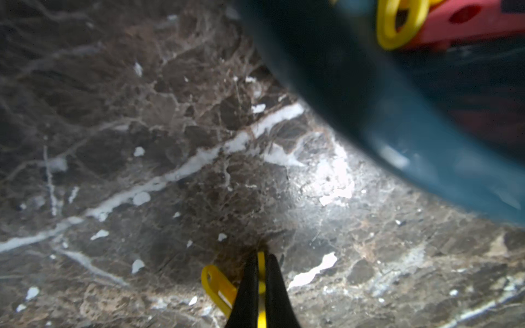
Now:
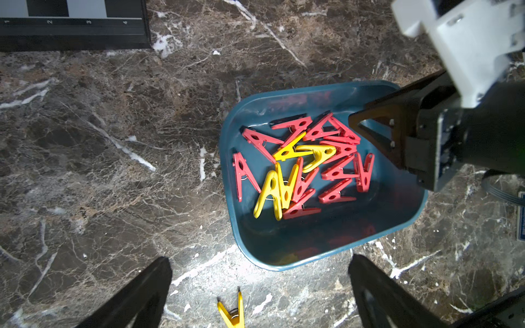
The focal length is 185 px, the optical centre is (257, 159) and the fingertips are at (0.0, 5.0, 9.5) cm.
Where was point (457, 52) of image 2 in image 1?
out of view
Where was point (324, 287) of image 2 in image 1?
[464, 249]
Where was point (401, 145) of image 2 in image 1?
out of view
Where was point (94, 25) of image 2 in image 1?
out of view
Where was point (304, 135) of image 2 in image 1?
out of view
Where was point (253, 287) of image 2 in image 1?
[293, 238]
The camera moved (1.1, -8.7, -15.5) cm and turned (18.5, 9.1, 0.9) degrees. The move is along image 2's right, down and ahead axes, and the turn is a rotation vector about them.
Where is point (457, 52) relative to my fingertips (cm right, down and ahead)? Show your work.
Same point in image 1: out of view, so can't triangulate
Depth by eye ≈ 11.7 cm
Right of the camera ≈ 12.7 cm
Down from the camera ≈ -6.3 cm
Offset = (right, down, depth) - fingertips = (12.7, -6.3, 11.7) - (0.0, 5.0, 9.5) = (12.7, -11.3, 2.2) cm
Between the fingers? no
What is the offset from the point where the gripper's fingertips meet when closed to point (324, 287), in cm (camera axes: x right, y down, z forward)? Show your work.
Same point in image 1: (464, 249)
Lens distortion: small
Without the rotation = (464, 249) rotated by (-18.5, -9.1, -0.9) degrees = (444, 311)
Disparity in x = 444 - 324 = 120 px
Pixels from centre = 444 - 257 = 187 px
Depth = (focal length × move right - pixels from centre × move ahead) / disparity = (185 × 1.1 - 187 × (-15.5)) / 120 = (203.5 - (-2898.5)) / 120 = 3102 / 120 = 25.9 cm
Right of the camera ≈ 9.4 cm
Down from the camera ≈ 17.0 cm
Offset = (right, down, depth) - fingertips = (9.4, 17.0, 25.9) - (0.0, 5.0, 9.5) = (9.4, 12.0, 16.4) cm
Between the fingers? no
